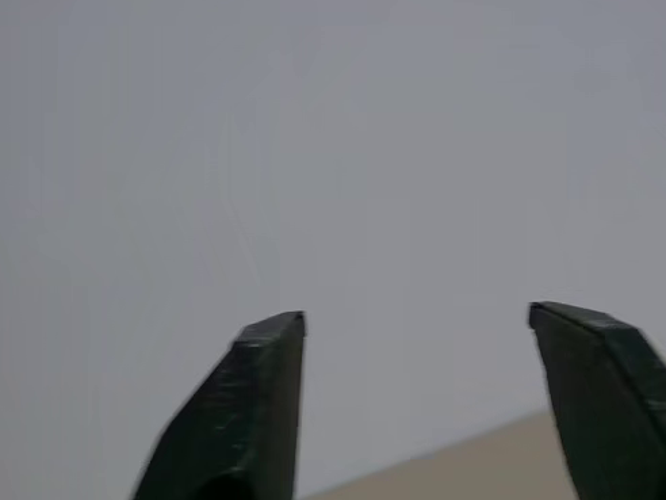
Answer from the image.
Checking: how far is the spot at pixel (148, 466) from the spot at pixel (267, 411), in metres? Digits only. 0.015
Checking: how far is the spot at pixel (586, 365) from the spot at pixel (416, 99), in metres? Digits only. 0.529
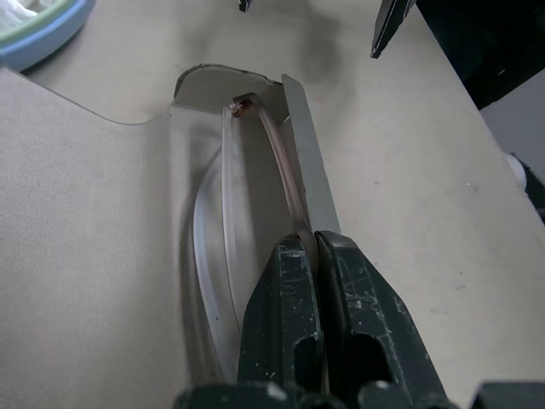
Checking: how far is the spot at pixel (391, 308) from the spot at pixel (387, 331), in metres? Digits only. 0.006
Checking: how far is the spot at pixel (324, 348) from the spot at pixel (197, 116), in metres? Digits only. 0.115
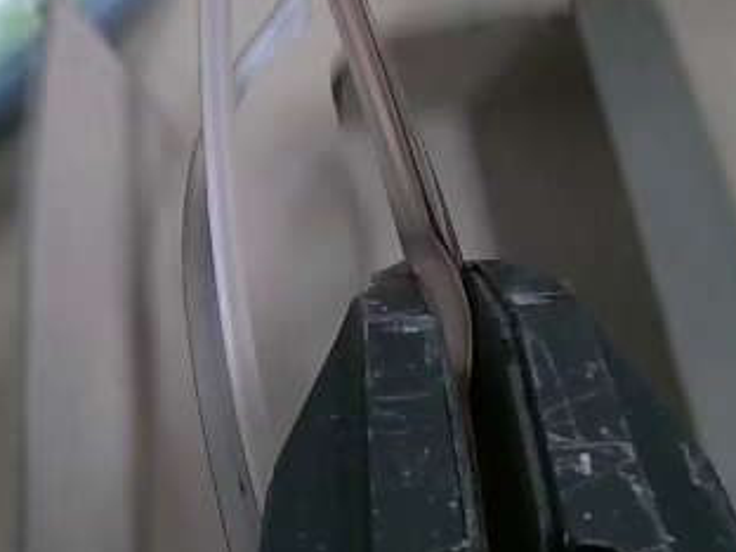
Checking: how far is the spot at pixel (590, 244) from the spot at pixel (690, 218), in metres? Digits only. 0.017
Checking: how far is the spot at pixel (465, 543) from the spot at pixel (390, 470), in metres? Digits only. 0.008
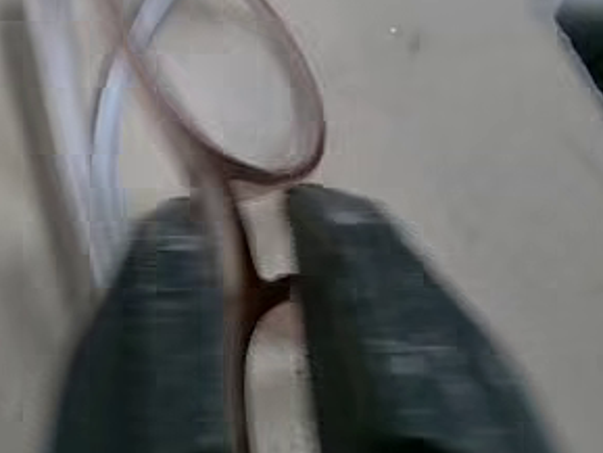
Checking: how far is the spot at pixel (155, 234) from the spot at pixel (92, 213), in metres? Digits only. 0.037
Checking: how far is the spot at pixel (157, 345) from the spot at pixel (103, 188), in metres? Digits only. 0.055
